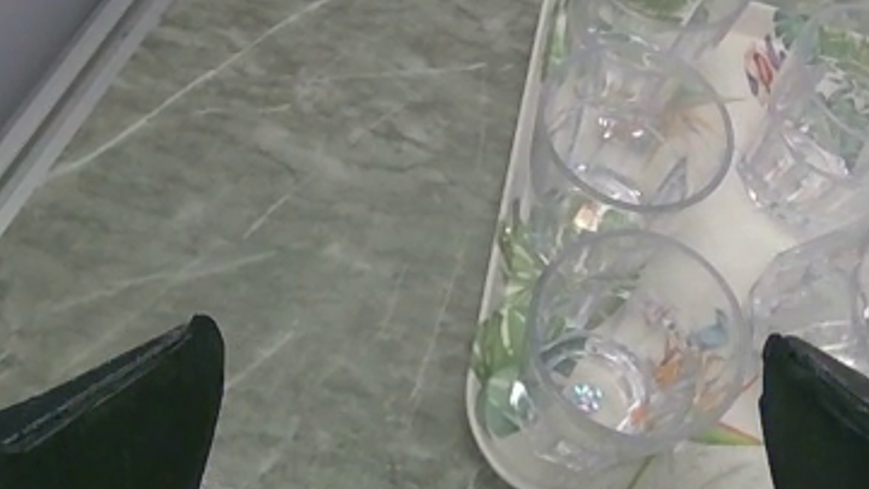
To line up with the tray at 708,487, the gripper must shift right.
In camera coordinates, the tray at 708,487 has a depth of 0.419 m.
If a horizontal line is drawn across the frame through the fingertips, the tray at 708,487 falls below it.
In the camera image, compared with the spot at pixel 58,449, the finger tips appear higher.
